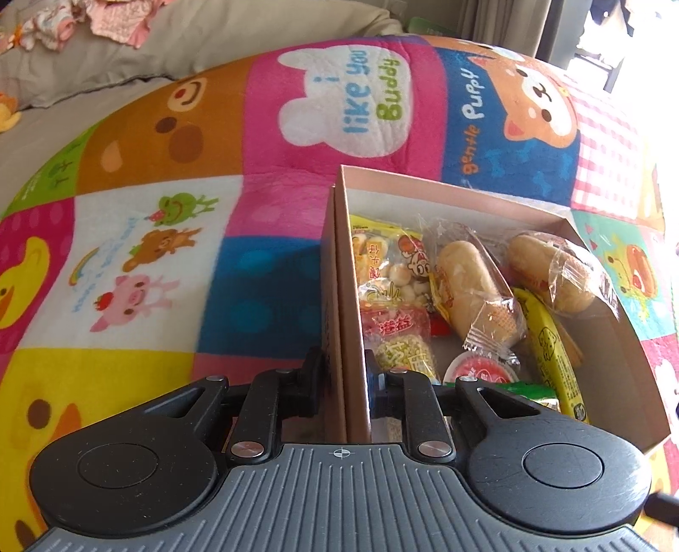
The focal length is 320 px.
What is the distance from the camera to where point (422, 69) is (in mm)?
268

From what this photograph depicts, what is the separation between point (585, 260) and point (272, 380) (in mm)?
187

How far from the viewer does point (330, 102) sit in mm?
267

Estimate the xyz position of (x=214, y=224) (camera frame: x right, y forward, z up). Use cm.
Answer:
(-10.2, 23.9, 4.4)

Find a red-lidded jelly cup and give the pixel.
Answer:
(480, 370)

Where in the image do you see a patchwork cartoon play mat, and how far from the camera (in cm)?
(161, 263), 21.0 cm

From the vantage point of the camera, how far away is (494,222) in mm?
206

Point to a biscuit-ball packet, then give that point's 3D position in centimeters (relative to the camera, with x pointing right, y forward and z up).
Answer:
(391,263), at (2.7, 17.4, 0.9)

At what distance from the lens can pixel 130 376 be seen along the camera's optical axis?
0.473ft

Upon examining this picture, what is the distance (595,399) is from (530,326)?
0.254 feet

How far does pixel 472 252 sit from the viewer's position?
16.0cm

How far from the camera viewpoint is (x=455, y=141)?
0.29m

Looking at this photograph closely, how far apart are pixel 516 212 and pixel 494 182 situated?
129 millimetres

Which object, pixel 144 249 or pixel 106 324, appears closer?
pixel 106 324

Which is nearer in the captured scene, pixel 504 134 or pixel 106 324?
pixel 106 324

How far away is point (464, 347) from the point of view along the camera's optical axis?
0.486 ft

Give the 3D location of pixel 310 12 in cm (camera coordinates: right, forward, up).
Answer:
(-8.2, 62.0, 71.0)

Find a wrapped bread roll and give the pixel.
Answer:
(556, 272)

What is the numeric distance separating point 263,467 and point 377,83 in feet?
1.04

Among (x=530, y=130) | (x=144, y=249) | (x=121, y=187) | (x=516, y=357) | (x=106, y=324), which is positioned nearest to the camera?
(x=516, y=357)

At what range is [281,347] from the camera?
170 millimetres

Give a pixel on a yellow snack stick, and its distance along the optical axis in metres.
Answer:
(552, 353), 0.141 metres
